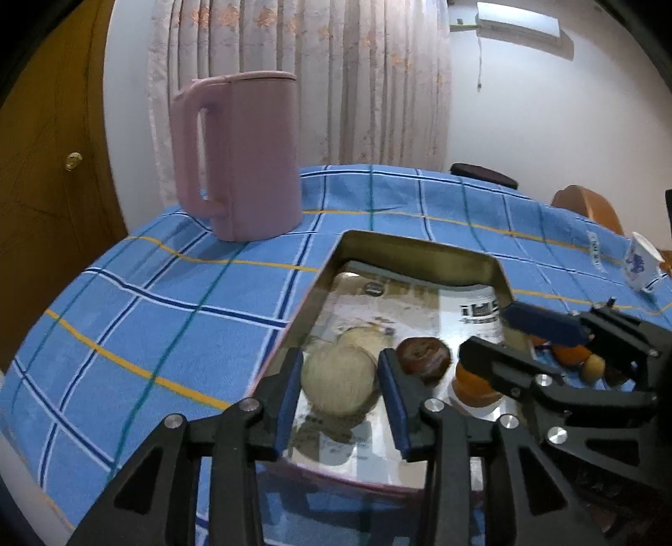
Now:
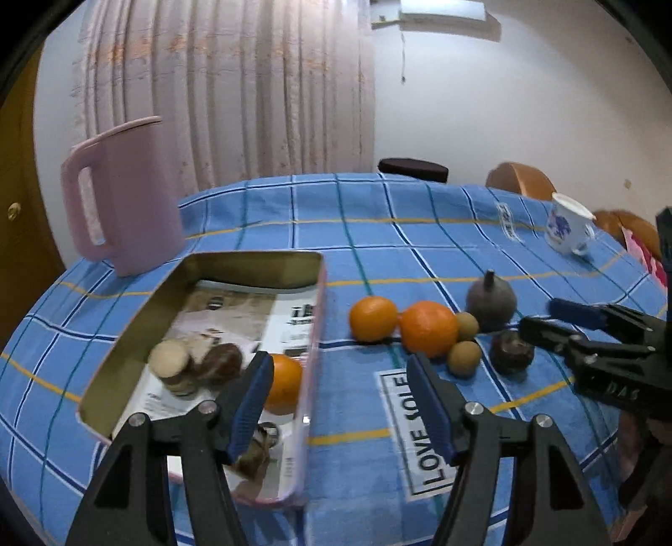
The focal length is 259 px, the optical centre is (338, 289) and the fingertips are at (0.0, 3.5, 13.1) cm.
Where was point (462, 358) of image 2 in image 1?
[595, 369]
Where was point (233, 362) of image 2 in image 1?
[448, 358]
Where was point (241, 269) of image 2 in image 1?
[405, 258]
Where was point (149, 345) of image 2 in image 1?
[304, 328]
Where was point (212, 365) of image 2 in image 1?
[427, 359]
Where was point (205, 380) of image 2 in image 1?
[419, 376]
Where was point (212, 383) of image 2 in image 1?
[424, 380]
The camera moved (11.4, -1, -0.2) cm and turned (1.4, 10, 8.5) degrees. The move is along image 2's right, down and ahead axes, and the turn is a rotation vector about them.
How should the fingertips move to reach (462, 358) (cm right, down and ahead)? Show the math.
In image 1: (595, 369)
Lens distortion: too large to triangulate
Depth by eye ≈ 16.5 cm
Right of the camera ≈ 8.9 cm
Down from the camera ≈ 4.9 cm
Offset = (right, down, depth) - fingertips = (8.9, 4.9, 16.5) - (0.0, 3.5, 13.1) = (8.9, 1.4, 3.4) cm
Would the fingertips close on that exact spot? no
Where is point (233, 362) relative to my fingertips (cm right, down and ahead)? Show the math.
In image 1: (448, 358)
Lens distortion: too large to triangulate
Depth by eye ≈ 15.2 cm
Right of the camera ≈ -6.7 cm
Down from the camera ≈ 4.7 cm
Offset = (right, down, depth) - fingertips = (-6.7, 4.7, 15.2) - (0.0, 3.5, 13.1) = (-6.7, 1.2, 2.1) cm
Would the fingertips close on that exact spot? no
